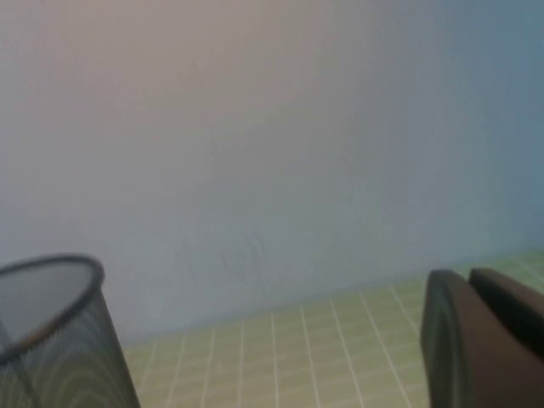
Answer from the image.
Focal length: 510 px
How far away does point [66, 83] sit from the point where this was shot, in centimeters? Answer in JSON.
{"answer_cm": 71.6}
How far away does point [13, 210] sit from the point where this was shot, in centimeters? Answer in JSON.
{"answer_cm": 77.3}
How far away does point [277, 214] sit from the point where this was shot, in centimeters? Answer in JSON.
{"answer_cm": 78.7}
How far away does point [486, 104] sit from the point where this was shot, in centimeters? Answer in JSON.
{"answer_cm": 73.5}
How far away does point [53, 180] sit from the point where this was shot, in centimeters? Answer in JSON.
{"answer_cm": 75.9}
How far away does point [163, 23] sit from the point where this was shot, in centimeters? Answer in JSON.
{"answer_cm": 69.6}
